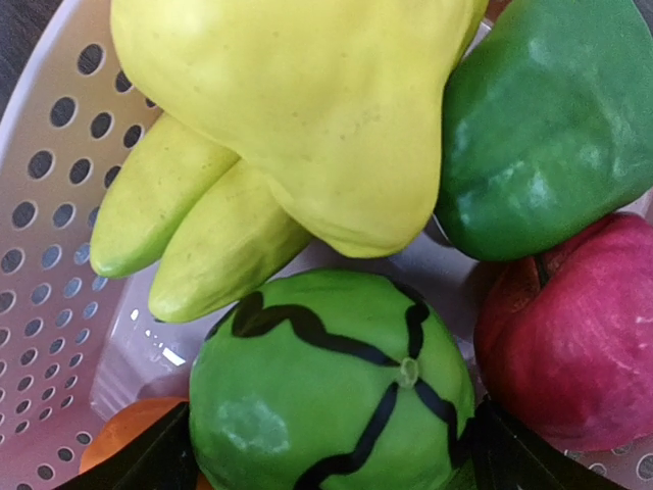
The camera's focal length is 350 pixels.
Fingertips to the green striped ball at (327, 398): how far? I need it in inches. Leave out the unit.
1.4
